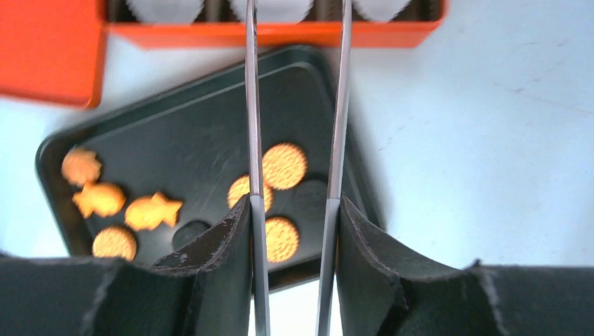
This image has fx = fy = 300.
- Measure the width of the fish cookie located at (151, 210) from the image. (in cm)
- 3.8 centimetres.
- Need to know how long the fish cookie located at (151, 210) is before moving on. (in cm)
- 5.8 centimetres.
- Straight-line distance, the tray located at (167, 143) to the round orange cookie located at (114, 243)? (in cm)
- 13.0 centimetres.
